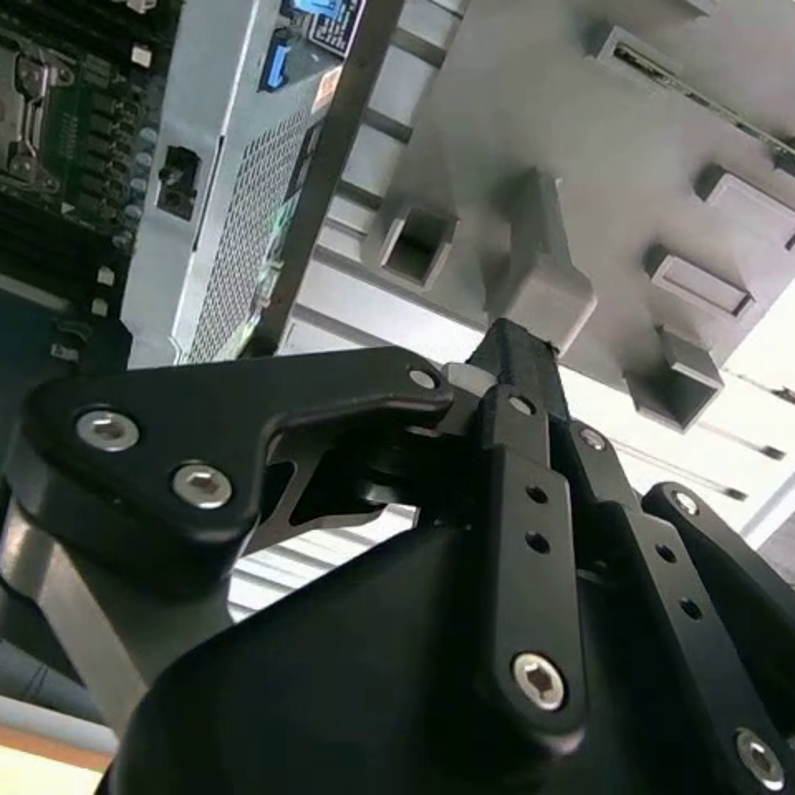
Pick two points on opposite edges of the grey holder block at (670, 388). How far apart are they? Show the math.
Real size ≈ 4.9 cm
Edge pixels: (650, 418), (698, 347)
Size in pixels = sqrt((698 - 650)^2 + (418 - 347)^2) = 86 px
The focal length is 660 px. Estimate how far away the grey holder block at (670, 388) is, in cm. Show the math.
Depth = focal length * real size / size in pixels = 660 * 4.9 / 86 = 37.6 cm
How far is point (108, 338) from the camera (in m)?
0.355
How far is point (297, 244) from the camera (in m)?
0.345
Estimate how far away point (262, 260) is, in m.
0.311
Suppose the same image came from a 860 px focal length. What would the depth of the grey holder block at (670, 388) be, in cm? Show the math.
Depth = focal length * real size / size in pixels = 860 * 4.9 / 86 = 49.0 cm
